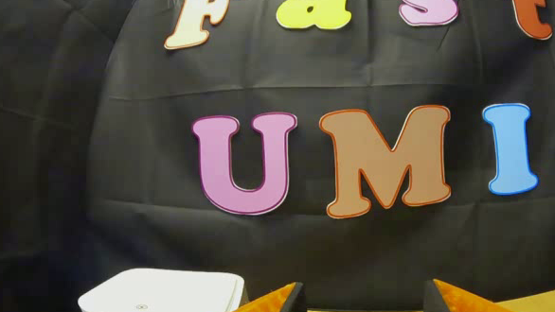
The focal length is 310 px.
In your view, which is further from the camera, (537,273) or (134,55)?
(134,55)

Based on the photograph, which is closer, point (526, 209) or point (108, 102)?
point (526, 209)

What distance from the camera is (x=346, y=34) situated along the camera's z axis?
2.487 feet

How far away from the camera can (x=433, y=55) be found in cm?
67.4

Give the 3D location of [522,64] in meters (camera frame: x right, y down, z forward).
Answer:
(0.654, -0.289, 0.583)

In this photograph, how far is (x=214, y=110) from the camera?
0.843 m

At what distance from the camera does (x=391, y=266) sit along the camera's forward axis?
27.51 inches

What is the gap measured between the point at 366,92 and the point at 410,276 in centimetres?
57.4

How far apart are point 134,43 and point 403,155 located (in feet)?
3.305

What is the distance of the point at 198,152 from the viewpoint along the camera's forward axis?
84.9cm

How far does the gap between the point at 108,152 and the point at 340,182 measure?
30.86 inches

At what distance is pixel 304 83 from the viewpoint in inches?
30.62

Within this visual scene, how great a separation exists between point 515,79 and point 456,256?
1.915 ft

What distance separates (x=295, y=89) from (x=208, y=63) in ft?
0.982

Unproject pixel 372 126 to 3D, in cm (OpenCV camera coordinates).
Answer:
(23.5, -8.4, 71.5)

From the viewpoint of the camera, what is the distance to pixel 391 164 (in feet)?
2.302

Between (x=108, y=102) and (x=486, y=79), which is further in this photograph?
(x=108, y=102)

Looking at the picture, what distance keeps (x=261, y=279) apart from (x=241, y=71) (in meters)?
0.664

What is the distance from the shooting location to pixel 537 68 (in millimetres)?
563

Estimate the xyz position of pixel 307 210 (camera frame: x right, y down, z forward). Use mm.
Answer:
(72, 159, 759)

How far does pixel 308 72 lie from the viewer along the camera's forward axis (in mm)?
779
